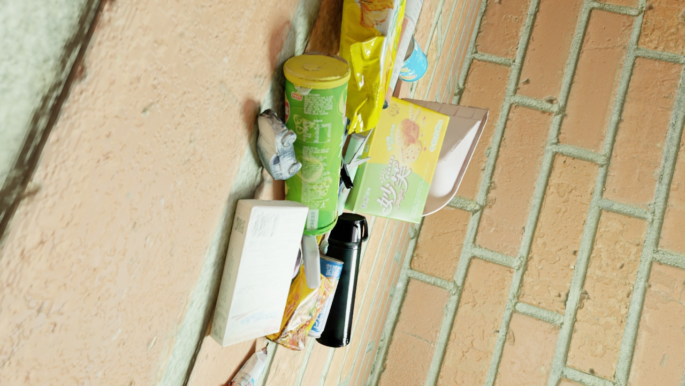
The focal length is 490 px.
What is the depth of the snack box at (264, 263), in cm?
53.9
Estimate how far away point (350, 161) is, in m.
0.82
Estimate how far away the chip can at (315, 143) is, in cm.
57.9
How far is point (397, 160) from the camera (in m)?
0.85
